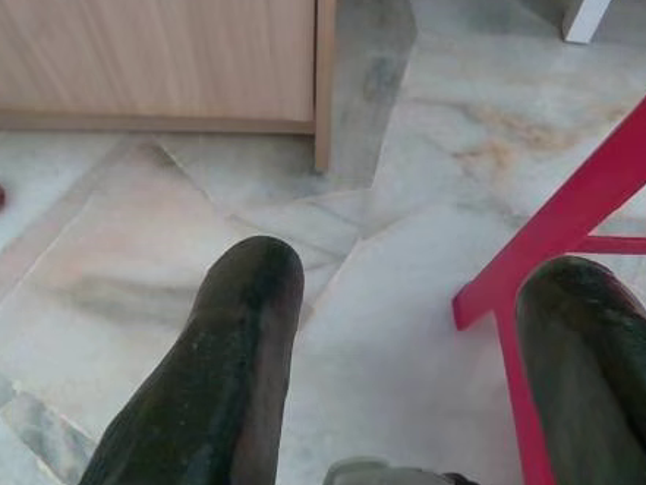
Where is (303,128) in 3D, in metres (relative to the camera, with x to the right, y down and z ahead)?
(-0.020, -0.124, 0.654)

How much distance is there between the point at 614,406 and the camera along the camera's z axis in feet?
0.213

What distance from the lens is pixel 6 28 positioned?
0.533 meters

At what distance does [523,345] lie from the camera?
100mm

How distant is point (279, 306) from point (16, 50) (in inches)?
22.27

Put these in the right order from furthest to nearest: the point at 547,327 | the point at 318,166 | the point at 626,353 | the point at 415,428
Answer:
the point at 318,166, the point at 415,428, the point at 547,327, the point at 626,353

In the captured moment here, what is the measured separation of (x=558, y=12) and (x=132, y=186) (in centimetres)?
66.4

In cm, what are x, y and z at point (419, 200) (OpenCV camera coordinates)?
(11.5, -5.1, 70.1)

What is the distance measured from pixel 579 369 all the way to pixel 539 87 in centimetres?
81.2

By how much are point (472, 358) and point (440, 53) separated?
0.444m

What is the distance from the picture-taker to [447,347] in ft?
1.995

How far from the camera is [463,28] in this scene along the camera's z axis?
855mm

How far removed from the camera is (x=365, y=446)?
55.5 centimetres

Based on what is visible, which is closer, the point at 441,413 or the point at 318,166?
the point at 441,413

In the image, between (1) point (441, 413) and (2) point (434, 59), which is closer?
(1) point (441, 413)

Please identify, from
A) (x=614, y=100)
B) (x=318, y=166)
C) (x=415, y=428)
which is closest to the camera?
(x=415, y=428)

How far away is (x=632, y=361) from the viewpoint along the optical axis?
66 mm

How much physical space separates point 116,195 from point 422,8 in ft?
1.677

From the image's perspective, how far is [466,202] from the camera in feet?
2.304

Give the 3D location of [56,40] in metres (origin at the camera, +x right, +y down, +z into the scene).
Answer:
(-0.233, -0.177, 0.543)

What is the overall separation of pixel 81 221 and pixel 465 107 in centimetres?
48.9

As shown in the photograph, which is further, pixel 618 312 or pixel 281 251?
pixel 281 251

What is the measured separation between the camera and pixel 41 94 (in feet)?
1.977
